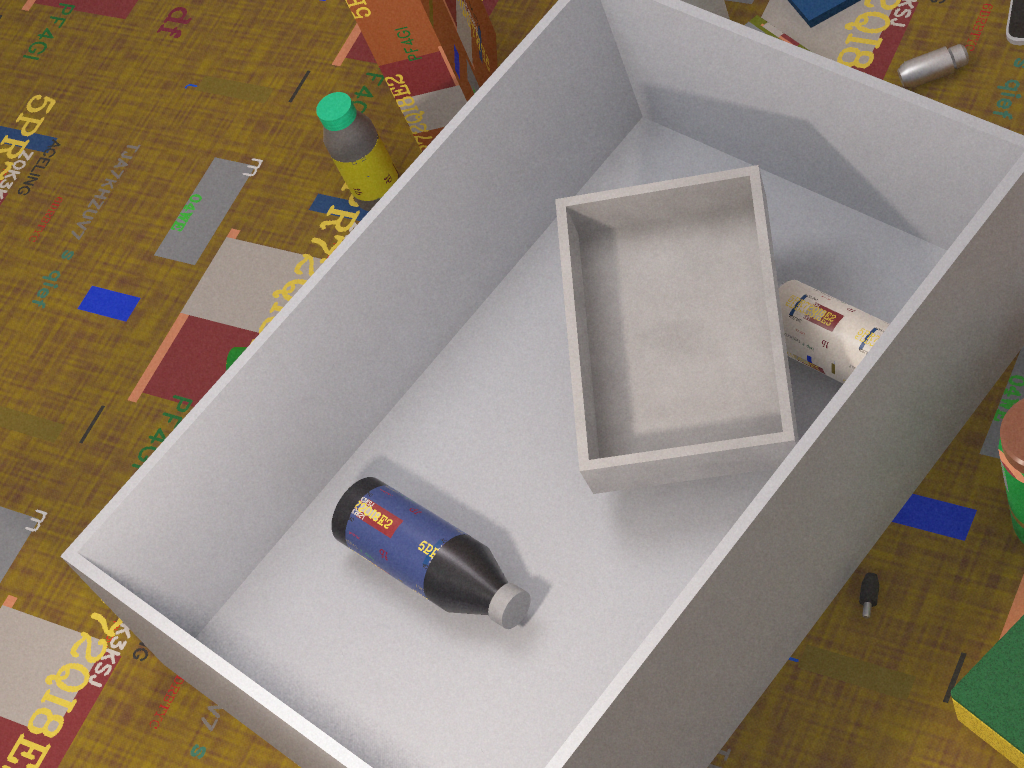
1. Quick one: depth of the plug near (x=932, y=65) (meters)? Round it. Return JSON.
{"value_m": 1.6}
2. Quick one: depth of the surface at (x=554, y=112) (meters)? Round it. Return JSON.
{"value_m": 1.6}
3. Quick one: depth of the bottle near (x=356, y=149) (meters)? Round it. Return JSON.
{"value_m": 1.7}
4. Quick one: depth of the bin near (x=675, y=331) (meters)? Round it. Return JSON.
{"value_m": 1.5}
5. Quick one: depth of the surface at (x=938, y=87) (meters)? Round it. Return JSON.
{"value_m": 1.6}
